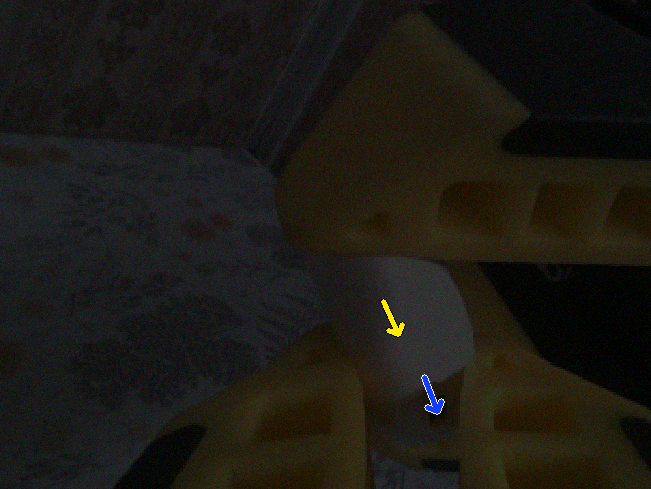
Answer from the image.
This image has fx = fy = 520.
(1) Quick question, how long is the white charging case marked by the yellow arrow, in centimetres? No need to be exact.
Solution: 3
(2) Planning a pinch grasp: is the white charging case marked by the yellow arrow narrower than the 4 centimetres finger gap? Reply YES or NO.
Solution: YES
